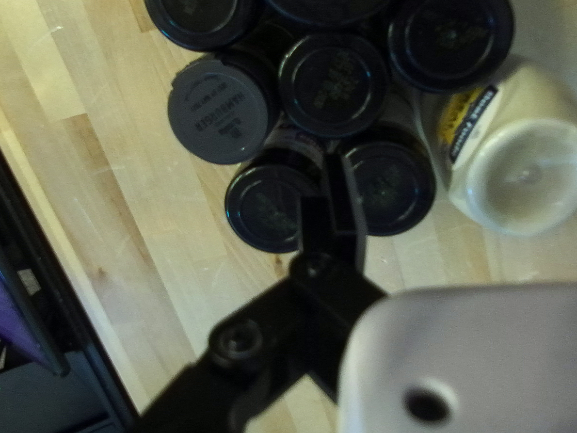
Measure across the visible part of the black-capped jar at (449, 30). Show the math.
Physical size: about 4.3 cm
Edge pixels: (390, 24), (512, 38)
Size in pixels = sqrt((512 - 390)^2 + (38 - 24)^2) = 123 px
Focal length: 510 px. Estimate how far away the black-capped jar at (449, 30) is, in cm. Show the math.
Depth = focal length * physical size / size in pixels = 510 * 4.3 / 123 = 17.8 cm
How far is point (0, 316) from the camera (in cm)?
42.5
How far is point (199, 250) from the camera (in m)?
0.360
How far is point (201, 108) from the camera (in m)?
0.198
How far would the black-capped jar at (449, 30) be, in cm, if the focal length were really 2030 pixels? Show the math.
Depth = focal length * physical size / size in pixels = 2030 * 4.3 / 123 = 71.0 cm
